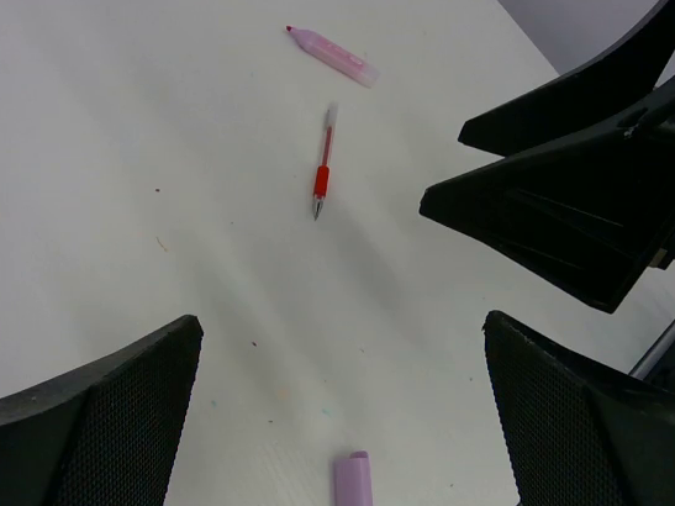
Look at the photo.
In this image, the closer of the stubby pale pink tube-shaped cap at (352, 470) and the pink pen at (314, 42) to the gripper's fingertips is the stubby pale pink tube-shaped cap.
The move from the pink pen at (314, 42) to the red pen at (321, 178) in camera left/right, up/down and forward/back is 1.1cm right, 15.0cm down and 7.0cm back.
